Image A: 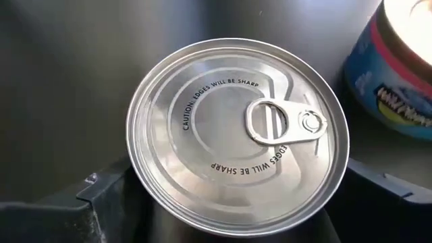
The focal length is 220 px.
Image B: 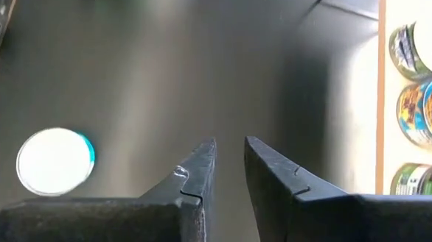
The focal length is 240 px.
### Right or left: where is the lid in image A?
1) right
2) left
1) right

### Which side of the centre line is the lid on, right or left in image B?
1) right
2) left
2) left

